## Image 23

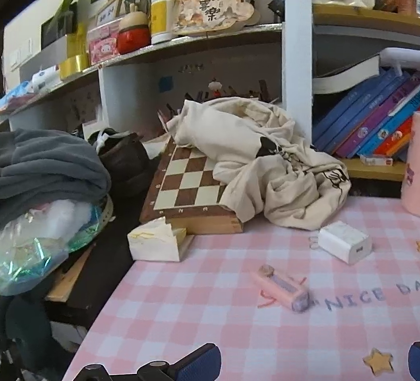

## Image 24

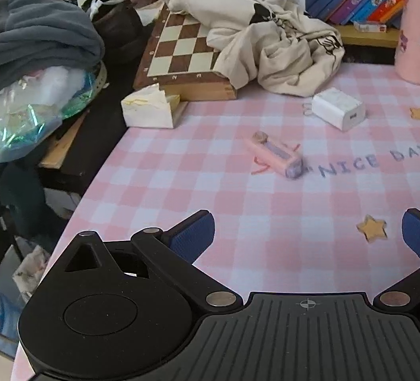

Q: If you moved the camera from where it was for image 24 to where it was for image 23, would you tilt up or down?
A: Up
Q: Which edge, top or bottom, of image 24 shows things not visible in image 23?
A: Bottom
